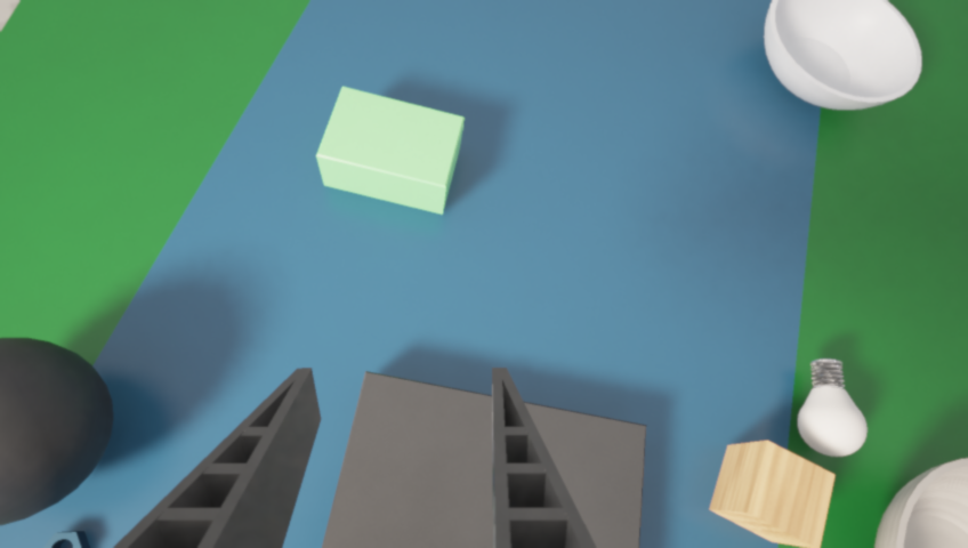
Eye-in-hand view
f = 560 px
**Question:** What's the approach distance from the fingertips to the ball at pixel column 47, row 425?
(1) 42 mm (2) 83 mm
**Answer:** (1)

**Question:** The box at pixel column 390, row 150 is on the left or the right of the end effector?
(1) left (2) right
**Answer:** (1)

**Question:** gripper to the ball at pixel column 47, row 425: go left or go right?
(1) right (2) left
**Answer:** (2)

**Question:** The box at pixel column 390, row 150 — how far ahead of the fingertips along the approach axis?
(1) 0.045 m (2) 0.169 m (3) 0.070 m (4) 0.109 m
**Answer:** (2)

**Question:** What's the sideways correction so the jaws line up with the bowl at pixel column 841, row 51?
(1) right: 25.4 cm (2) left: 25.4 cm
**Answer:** (1)

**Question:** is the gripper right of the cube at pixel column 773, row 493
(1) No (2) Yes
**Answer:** (1)

